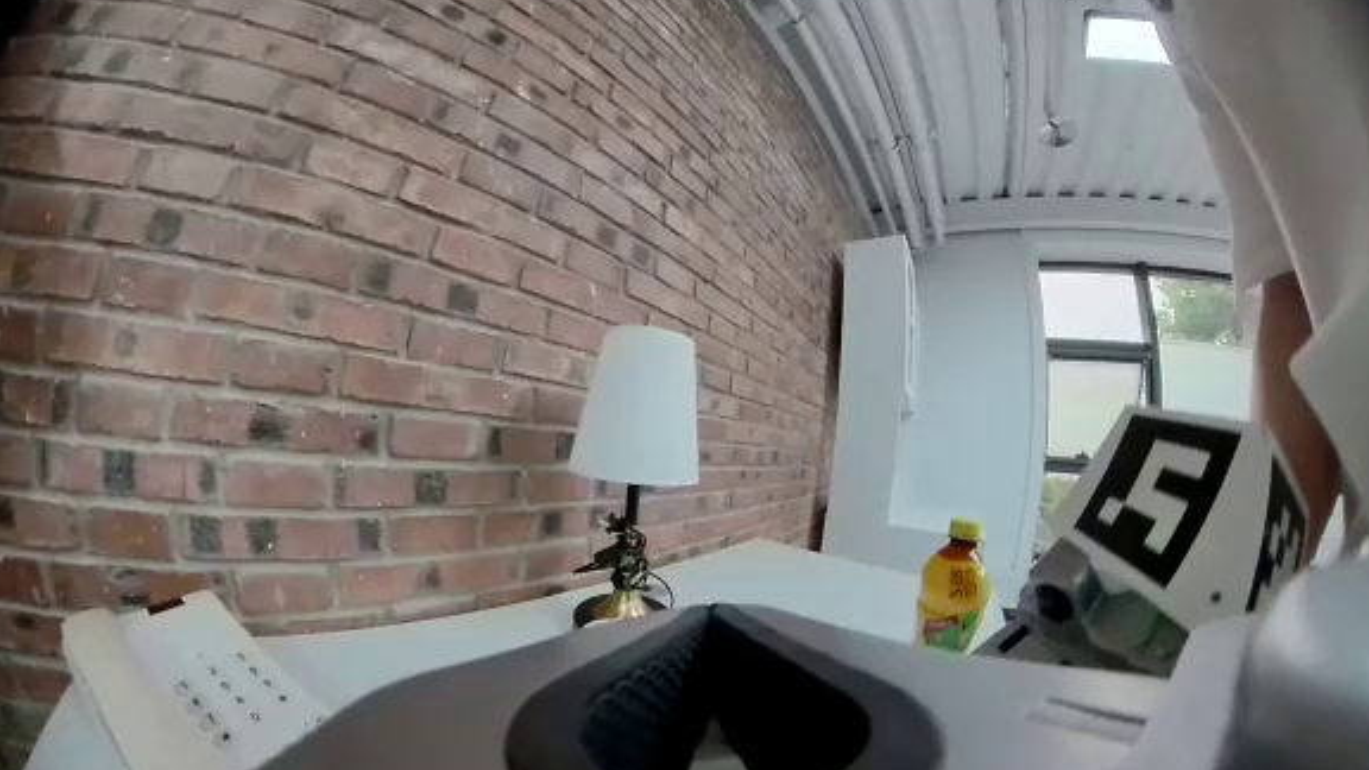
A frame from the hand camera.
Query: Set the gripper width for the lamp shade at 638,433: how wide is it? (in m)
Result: I'd put it at 0.123 m.
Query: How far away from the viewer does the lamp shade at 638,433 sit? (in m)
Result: Depth: 0.375 m.
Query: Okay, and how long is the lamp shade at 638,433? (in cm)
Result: Around 17.5 cm long.
